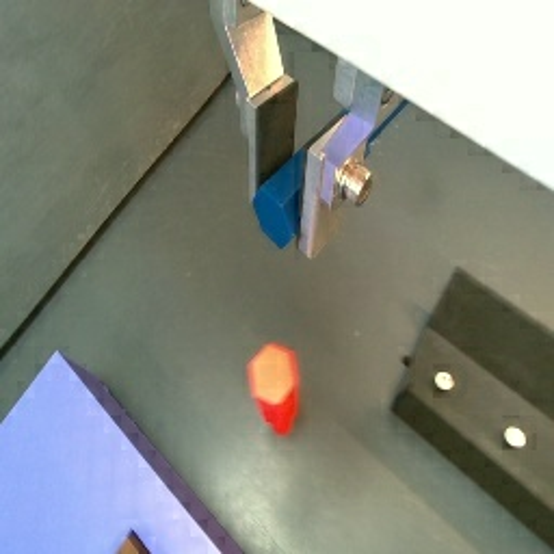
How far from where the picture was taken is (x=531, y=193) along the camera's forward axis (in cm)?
30.5

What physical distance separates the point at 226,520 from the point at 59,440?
11.3 cm

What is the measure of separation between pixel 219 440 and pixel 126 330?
107mm

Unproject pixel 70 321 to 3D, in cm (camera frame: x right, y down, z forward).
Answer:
(-17.2, 2.7, 28.9)

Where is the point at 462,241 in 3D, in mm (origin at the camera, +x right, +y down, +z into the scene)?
(167, -25, 293)

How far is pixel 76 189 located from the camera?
11.72 inches

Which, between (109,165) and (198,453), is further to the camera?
(109,165)

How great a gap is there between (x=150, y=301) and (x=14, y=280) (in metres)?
0.11

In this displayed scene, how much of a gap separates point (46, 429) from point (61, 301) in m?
0.12

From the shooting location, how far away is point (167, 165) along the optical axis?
343 mm

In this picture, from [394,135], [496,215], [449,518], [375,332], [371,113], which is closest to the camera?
[371,113]

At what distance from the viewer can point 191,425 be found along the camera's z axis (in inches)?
9.97

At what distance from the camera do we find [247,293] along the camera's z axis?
0.944 ft

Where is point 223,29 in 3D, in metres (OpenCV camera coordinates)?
(-0.016, -0.067, 0.119)

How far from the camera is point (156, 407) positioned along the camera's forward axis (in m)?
0.26

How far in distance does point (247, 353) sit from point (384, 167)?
187 millimetres

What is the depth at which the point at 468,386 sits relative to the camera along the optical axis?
24.4cm

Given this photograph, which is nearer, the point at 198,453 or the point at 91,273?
the point at 198,453

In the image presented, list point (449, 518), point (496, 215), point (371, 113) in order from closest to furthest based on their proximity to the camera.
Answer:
point (371, 113) < point (449, 518) < point (496, 215)

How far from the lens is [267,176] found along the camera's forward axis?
0.15 m

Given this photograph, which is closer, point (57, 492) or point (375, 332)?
point (57, 492)

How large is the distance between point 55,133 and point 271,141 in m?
0.23

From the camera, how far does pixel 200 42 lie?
352 millimetres
